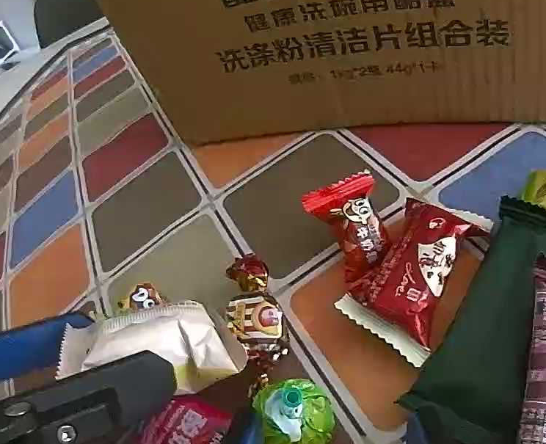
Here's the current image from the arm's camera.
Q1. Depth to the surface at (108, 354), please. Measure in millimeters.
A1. 133 millimeters

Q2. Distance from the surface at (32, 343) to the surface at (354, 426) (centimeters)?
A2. 12.4 centimeters

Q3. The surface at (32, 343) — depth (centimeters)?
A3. 15.4 centimeters

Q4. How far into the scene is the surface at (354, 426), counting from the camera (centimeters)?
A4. 13.0 centimeters

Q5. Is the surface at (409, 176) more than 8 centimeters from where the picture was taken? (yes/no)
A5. Yes

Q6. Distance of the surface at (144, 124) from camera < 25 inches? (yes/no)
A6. Yes

